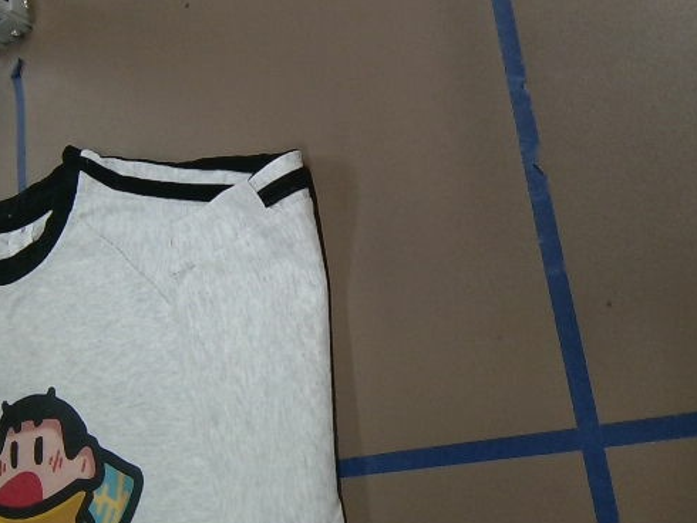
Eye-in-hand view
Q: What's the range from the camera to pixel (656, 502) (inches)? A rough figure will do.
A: 11 inches
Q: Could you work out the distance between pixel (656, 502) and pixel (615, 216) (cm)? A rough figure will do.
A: 13 centimetres
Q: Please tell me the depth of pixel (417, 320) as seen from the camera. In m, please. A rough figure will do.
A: 0.35 metres
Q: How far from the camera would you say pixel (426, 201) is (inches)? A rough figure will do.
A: 14 inches
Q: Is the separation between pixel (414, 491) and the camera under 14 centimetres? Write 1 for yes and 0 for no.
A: 0
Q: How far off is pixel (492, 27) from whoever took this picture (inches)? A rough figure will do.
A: 14 inches
